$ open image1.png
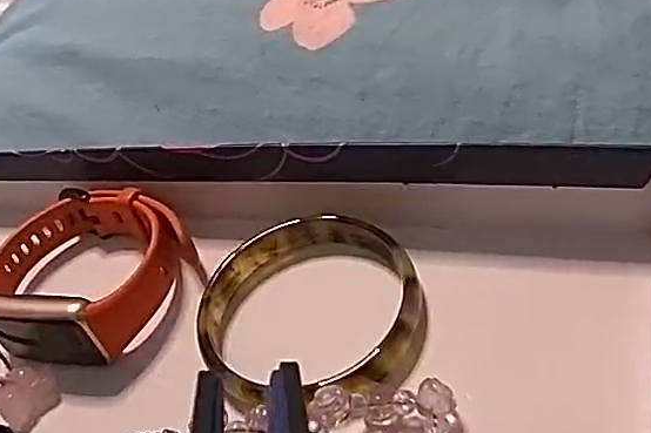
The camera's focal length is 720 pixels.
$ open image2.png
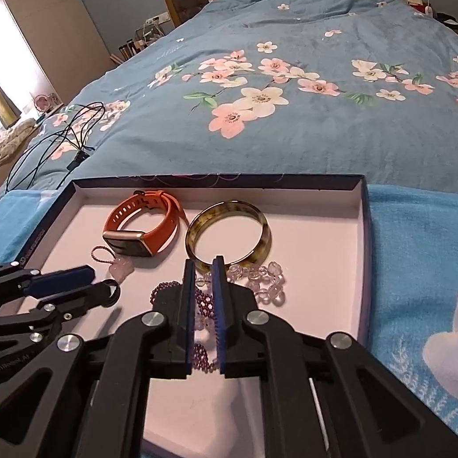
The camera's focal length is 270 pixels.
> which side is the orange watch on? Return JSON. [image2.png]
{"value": "left"}
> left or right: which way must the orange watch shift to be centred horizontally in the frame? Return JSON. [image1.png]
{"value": "right"}
